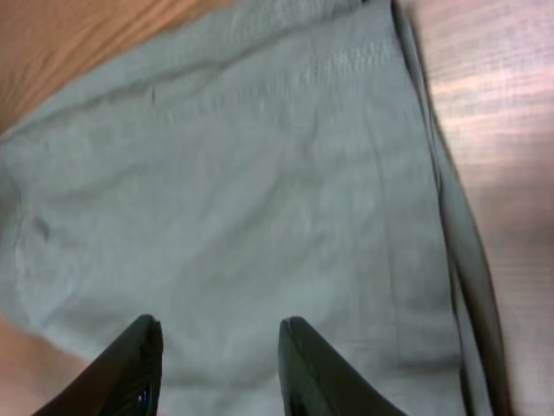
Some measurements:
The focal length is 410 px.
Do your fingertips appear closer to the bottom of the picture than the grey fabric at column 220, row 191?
yes

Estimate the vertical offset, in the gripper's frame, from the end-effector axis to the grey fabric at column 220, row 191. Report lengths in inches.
2.2 inches down

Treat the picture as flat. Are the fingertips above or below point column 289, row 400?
above

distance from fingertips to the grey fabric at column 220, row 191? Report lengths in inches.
8.2 inches

